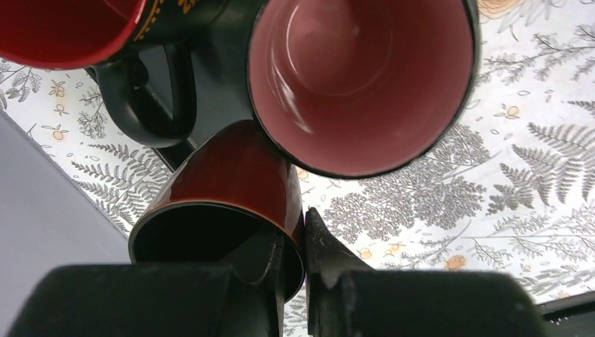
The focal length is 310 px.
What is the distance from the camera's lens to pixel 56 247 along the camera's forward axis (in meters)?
0.305

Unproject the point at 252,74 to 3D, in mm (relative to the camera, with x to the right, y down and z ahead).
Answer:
(-17, -35, 114)

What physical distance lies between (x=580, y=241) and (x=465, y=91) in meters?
0.292

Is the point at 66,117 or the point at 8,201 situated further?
the point at 8,201

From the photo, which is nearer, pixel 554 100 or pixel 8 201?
pixel 554 100

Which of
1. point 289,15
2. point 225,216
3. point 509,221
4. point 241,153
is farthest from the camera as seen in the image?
point 509,221

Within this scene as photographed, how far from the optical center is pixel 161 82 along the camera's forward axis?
238 millimetres

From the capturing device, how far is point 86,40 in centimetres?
15.3

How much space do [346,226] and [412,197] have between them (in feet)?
0.221

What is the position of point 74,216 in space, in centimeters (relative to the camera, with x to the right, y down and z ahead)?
(-22.6, 4.8, 31.1)

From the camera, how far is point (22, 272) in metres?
0.274

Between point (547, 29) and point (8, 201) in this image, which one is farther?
point (8, 201)

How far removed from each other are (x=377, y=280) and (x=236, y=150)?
0.109 metres

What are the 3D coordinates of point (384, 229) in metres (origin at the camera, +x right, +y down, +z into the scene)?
(0.084, 0.058, 0.296)

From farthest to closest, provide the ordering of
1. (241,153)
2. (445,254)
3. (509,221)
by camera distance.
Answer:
(445,254), (509,221), (241,153)

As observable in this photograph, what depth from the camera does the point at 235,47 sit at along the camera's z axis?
22.3 cm

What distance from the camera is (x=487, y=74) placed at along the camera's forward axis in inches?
8.74

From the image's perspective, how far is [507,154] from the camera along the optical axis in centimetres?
25.1

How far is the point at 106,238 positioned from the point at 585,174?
0.456 metres

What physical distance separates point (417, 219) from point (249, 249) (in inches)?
9.33

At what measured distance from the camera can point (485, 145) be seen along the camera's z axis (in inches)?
9.77

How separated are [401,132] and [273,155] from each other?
57mm

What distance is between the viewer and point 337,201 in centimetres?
28.4
